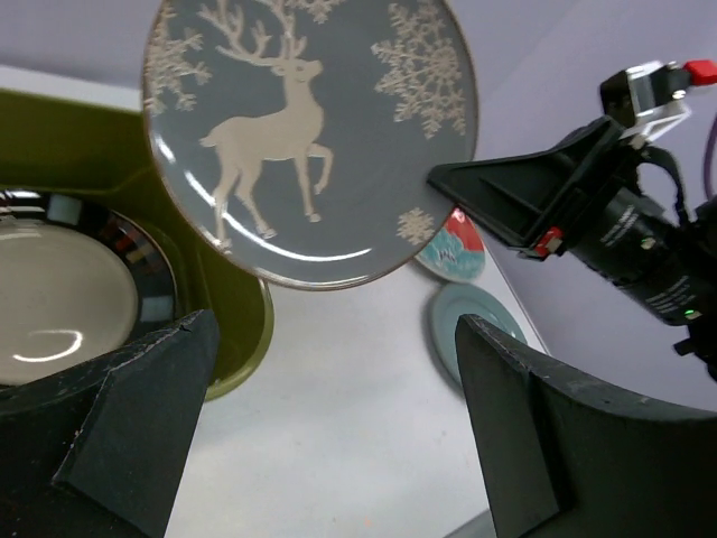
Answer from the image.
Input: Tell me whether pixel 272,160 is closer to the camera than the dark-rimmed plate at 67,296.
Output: yes
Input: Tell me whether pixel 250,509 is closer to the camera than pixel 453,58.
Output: no
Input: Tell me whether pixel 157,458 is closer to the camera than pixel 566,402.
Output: no
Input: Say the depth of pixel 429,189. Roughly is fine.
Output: It's roughly 0.31 meters from the lens.
